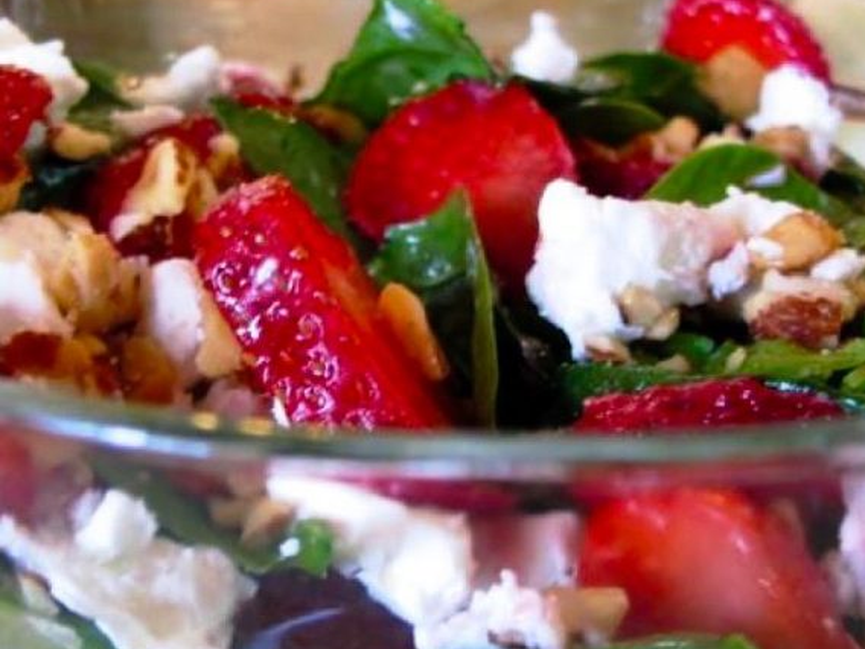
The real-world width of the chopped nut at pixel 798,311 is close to 7 millimetres.
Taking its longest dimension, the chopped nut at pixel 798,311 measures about 12 millimetres.
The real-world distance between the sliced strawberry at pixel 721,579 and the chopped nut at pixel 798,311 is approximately 74 millimetres.
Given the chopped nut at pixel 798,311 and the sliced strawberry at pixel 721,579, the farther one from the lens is the chopped nut.
